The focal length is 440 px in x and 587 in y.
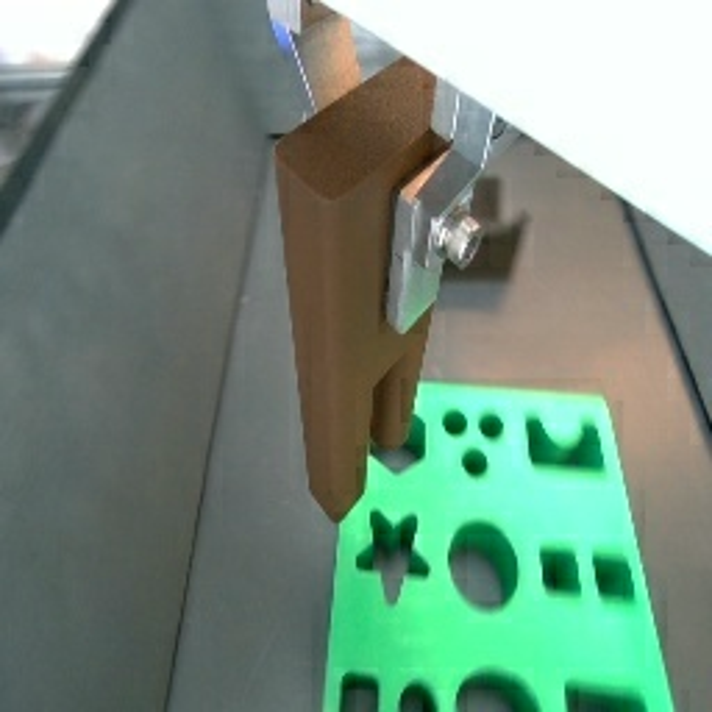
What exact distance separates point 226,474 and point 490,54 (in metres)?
0.392

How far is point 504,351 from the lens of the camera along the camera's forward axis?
47.5 cm

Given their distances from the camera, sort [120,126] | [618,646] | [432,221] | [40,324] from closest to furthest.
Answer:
[432,221]
[618,646]
[40,324]
[120,126]

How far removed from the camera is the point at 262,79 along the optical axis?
0.648 m

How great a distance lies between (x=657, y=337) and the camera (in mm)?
475

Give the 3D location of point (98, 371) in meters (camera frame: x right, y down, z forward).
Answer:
(-0.212, 0.008, 0.367)

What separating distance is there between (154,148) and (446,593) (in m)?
0.450

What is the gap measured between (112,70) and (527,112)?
52.3 cm

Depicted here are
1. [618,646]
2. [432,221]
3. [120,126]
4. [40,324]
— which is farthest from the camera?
[120,126]

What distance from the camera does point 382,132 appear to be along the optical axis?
123 mm

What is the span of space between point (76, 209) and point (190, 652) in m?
0.309

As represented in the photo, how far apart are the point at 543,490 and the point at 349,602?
170 mm

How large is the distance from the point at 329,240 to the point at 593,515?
318 millimetres

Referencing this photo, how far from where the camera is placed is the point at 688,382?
44.8 centimetres

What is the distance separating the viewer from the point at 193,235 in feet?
1.604

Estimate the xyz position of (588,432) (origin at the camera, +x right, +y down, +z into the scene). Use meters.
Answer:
(0.212, 0.049, 0.381)

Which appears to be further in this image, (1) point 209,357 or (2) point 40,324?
(1) point 209,357

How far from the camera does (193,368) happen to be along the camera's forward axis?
1.441ft

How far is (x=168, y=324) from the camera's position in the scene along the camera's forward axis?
432 millimetres

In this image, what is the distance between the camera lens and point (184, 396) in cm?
42.3

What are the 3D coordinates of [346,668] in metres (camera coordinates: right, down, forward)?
(-0.001, 0.161, 0.300)

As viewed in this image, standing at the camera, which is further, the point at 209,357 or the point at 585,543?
the point at 209,357

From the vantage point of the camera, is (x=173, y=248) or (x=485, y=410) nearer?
(x=485, y=410)
